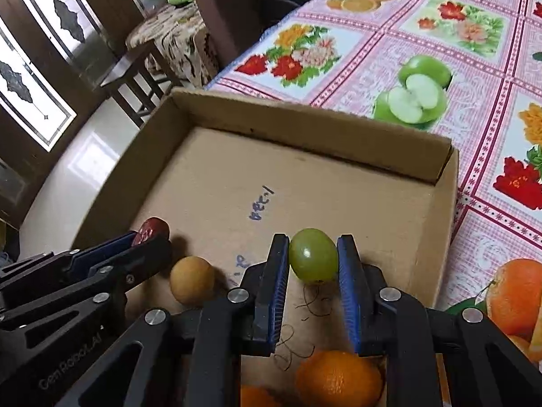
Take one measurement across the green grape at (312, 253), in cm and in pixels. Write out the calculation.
Actual span ≈ 2.4 cm
Endpoints: (311, 228), (314, 284)
Span in pixels = √((314 - 311)² + (284 - 228)²) = 56 px
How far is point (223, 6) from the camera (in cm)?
99.8
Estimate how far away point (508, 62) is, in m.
0.183
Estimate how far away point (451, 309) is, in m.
0.113
